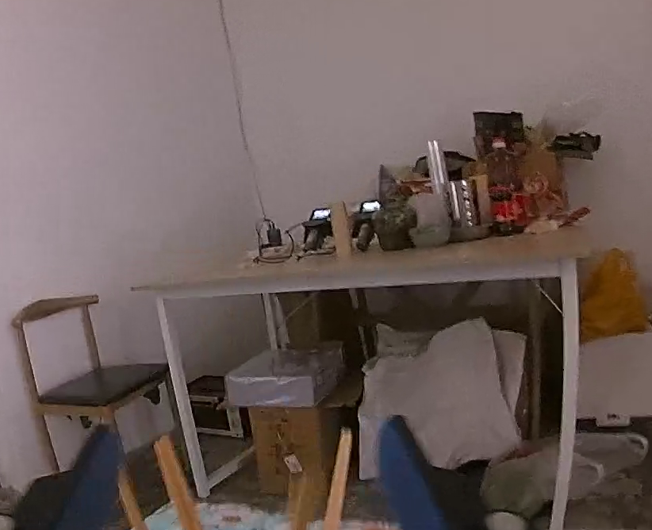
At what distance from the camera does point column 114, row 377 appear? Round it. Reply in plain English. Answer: Looks like 5 ft.
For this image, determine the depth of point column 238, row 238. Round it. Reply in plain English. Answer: That's 9 ft.
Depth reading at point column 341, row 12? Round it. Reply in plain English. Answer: Its depth is about 8 ft.
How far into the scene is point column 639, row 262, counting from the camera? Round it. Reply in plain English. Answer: I'd say 6 ft.
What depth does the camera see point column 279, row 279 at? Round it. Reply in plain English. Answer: Looks like 4 ft.
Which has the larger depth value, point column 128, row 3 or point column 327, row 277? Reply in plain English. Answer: It's point column 128, row 3.
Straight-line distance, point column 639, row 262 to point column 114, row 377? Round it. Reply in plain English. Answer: 7 ft
